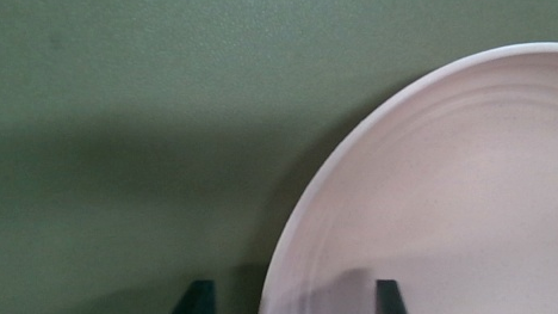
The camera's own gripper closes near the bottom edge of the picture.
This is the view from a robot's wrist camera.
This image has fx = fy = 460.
Q1. how far is the pink plate at (510, 205) away from the gripper tips
Roughly is fine. Reply in plain English.
A1. Straight-line range from the fingertips to the pink plate at (510, 205): 91mm.

